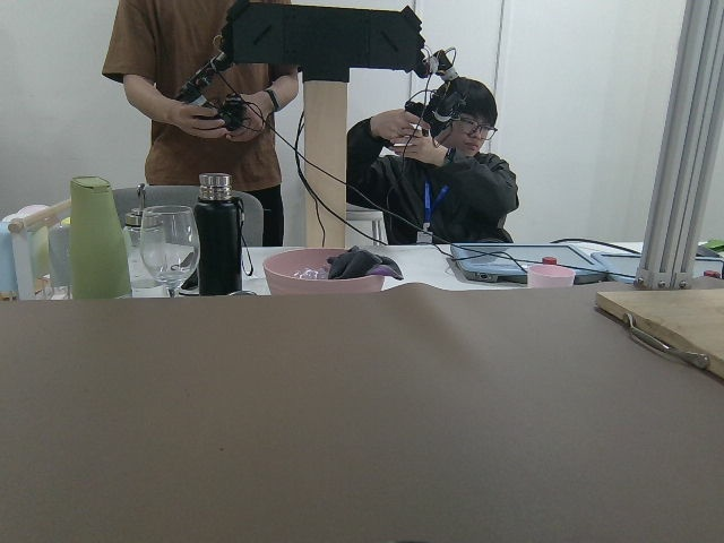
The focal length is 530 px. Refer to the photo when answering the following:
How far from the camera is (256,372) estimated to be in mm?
456

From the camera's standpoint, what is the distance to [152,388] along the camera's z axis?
42.6cm

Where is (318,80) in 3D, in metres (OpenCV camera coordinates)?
(-0.097, -0.427, 1.159)

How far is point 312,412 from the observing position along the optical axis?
397 mm

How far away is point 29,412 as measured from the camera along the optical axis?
1.268 feet

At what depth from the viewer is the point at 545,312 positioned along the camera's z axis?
619mm

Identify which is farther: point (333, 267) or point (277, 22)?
point (277, 22)

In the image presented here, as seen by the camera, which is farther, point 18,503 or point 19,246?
point 19,246

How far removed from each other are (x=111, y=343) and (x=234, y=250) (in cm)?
35.5

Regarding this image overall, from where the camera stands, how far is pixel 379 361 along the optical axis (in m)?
0.48

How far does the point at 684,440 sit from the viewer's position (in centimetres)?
37.4

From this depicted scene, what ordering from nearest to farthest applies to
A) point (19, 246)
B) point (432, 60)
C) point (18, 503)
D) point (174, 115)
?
point (18, 503)
point (19, 246)
point (432, 60)
point (174, 115)

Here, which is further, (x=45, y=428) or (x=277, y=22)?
(x=277, y=22)

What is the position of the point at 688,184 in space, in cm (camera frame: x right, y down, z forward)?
(41.3, -11.4, 66.5)

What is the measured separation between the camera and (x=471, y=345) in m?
0.52

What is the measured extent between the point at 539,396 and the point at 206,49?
1365 millimetres

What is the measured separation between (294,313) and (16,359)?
10.44 inches

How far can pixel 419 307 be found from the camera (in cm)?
61.6

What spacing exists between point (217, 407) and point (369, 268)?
0.41 metres

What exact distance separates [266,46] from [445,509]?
1.05m

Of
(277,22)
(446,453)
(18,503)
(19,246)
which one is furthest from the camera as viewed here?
(277,22)

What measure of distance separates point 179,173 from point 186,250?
2.940ft

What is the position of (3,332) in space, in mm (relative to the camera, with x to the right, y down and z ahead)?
(-358, 57, 523)
